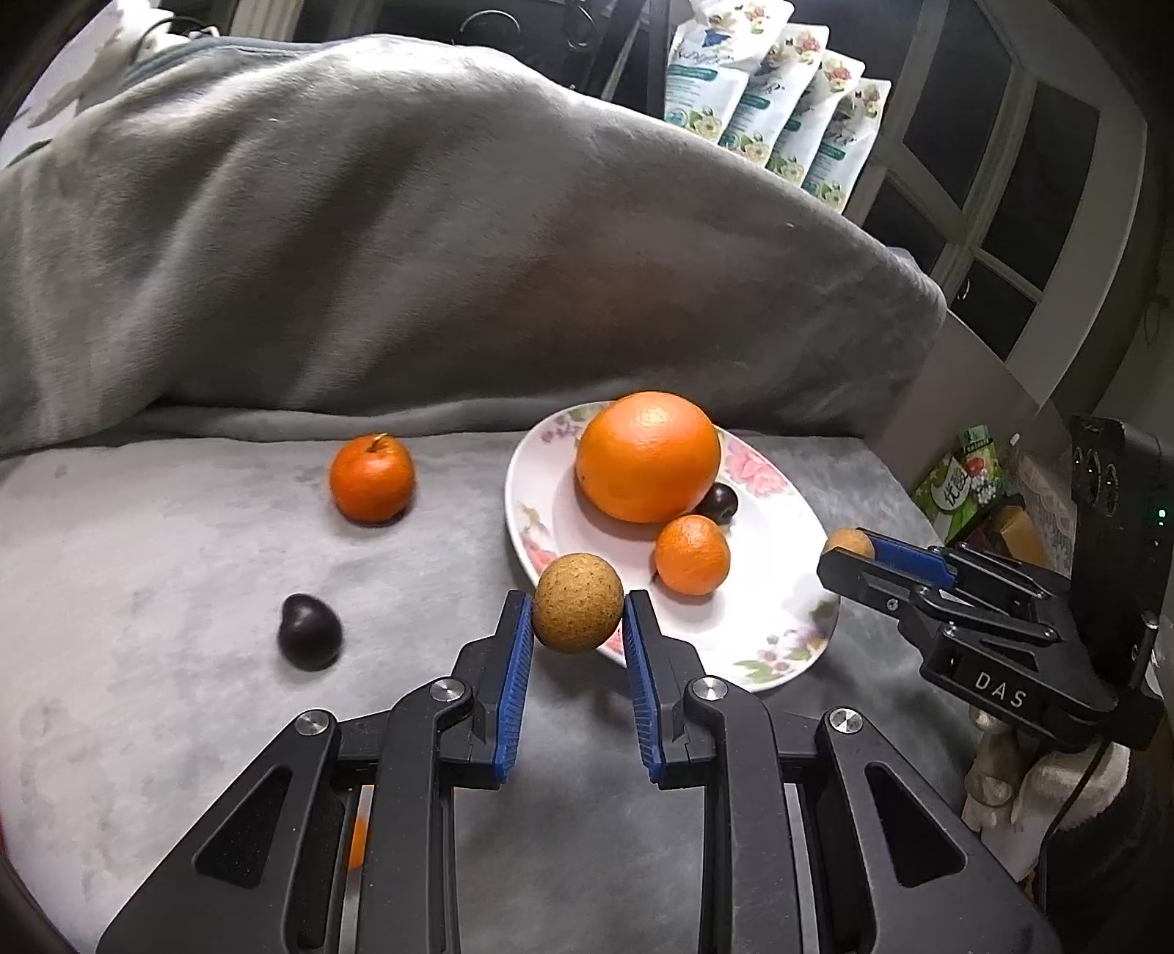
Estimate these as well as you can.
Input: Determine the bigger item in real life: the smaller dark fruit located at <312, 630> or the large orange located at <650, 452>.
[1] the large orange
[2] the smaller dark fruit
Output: 1
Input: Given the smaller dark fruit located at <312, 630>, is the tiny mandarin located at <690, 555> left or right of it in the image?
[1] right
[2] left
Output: 1
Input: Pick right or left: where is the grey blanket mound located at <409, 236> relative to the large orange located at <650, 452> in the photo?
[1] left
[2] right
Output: 1
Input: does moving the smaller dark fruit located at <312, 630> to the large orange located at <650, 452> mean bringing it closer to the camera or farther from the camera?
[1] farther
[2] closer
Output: 1
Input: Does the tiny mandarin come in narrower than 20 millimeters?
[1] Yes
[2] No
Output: 2
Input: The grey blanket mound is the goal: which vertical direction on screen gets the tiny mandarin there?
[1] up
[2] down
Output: 1
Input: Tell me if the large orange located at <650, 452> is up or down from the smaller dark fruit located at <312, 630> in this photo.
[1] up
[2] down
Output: 1
